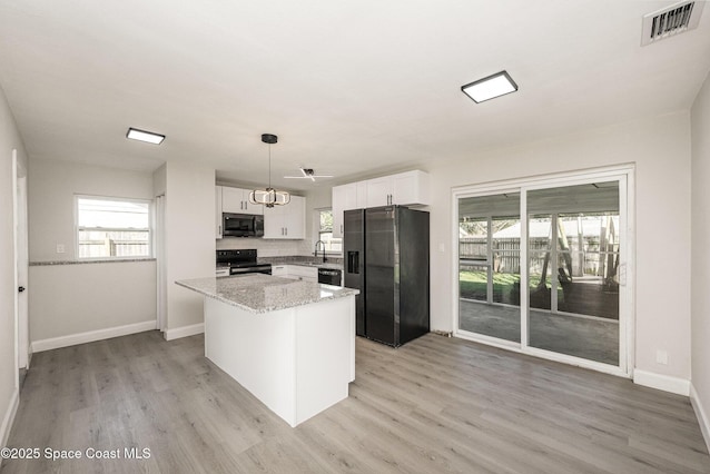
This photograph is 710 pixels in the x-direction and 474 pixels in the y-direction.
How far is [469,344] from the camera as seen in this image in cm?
389

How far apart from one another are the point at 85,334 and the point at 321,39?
15.9 feet

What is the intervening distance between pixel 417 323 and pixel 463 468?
2313 mm

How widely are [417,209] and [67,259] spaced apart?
4801mm

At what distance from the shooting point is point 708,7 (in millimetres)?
1449

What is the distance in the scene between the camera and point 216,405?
2512mm

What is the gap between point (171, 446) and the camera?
2.03 m

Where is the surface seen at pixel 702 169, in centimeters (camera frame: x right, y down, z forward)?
(252, -49, 223)

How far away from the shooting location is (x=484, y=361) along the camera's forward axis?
133 inches

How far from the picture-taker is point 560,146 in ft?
10.7

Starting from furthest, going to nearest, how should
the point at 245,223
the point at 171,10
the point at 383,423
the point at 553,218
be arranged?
the point at 245,223 → the point at 553,218 → the point at 383,423 → the point at 171,10

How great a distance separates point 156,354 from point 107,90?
9.54 feet

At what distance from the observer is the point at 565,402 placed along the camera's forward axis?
253cm

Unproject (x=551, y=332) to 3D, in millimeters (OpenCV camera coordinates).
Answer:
(2663, 1291, 4162)

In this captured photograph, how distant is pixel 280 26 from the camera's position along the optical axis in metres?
1.58

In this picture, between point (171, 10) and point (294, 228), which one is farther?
point (294, 228)

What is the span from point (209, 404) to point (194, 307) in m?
2.22

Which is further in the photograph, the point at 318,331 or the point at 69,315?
the point at 69,315

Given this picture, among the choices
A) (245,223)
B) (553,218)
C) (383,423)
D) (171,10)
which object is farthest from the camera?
(245,223)

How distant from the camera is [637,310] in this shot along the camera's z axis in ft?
9.42

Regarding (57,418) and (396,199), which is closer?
(57,418)

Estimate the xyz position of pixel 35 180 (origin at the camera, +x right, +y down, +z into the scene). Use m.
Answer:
(-4.05, -0.71, 3.88)

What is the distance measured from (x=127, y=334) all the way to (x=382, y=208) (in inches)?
161
